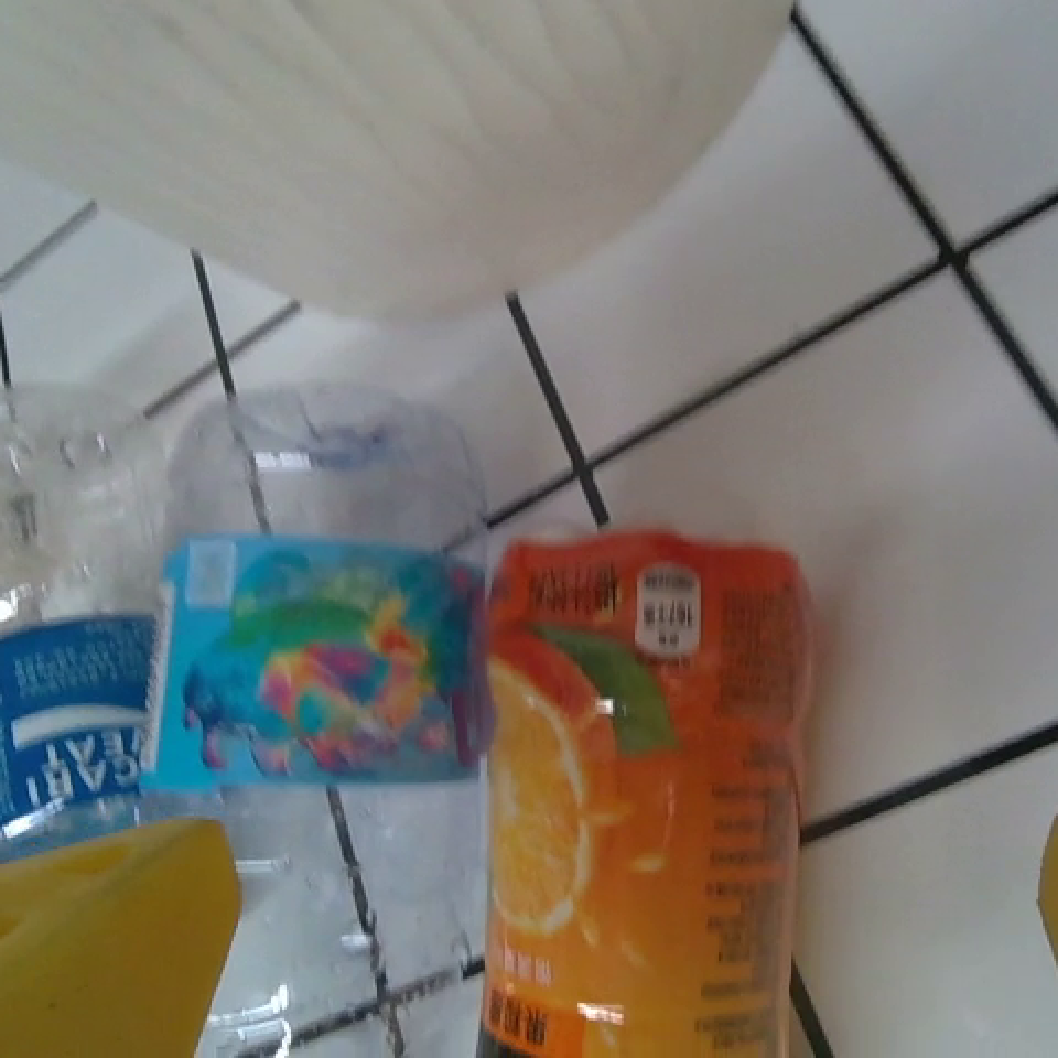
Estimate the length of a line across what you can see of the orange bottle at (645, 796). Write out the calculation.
True size ≈ 5.2 cm
Edge pixels: (492, 792), (798, 800)
Size in the image = √((798 - 492)² + (800 - 792)²) = 306 px
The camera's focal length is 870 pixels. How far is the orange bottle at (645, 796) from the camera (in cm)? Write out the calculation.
Distance from the camera = focal length · true size / size in the image = 870 · 5.2 / 306 = 14.8 cm
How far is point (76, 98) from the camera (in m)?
0.150
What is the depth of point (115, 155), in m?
0.169
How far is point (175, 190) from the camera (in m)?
0.183
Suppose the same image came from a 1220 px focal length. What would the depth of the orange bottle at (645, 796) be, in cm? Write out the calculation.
Distance from the camera = focal length · true size / size in the image = 1220 · 5.2 / 306 = 20.7 cm
